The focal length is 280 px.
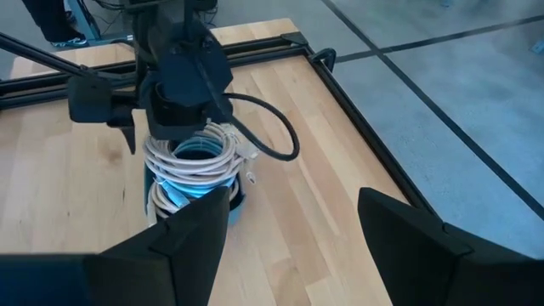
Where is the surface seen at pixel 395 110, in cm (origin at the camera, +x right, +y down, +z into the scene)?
(83.8, -26.9, 184.3)

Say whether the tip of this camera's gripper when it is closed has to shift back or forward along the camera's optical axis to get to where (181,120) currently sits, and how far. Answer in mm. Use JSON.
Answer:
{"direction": "forward", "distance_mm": 185}

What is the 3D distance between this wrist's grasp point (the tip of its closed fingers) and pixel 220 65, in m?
0.182

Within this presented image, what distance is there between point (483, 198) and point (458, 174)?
16.6 centimetres

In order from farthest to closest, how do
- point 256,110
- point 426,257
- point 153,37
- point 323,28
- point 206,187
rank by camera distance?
1. point 323,28
2. point 256,110
3. point 206,187
4. point 153,37
5. point 426,257

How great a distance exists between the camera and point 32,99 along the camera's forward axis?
599 mm

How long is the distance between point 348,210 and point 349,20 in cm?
250.6

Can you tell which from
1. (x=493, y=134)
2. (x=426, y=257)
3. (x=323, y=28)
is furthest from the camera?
(x=323, y=28)

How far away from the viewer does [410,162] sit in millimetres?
1594

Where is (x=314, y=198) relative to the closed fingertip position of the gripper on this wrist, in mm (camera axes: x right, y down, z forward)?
(70, 67, 391)

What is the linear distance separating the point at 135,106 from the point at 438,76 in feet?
7.654

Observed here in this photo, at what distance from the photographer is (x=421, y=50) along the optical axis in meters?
2.294

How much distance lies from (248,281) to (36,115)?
0.567m

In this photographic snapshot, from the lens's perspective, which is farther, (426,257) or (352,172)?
(352,172)

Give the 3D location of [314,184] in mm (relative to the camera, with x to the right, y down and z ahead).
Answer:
(83, 63, 517)

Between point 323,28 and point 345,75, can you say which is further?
point 323,28

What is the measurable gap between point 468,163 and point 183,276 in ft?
6.393

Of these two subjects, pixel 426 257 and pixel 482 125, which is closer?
pixel 426 257

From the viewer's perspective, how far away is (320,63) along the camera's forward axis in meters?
0.716

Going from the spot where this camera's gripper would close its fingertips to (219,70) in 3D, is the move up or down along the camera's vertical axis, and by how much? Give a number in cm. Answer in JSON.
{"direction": "up", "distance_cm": 9.2}

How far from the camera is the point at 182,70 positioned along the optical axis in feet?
0.785

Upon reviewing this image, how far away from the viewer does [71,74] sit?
1.942 feet

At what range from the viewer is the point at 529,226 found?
138.8cm

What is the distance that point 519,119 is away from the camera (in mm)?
1849

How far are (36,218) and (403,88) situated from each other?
6.951ft

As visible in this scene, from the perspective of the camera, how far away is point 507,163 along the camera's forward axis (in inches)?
63.87

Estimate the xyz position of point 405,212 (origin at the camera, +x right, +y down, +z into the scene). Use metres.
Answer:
(0.040, 0.018, 0.081)
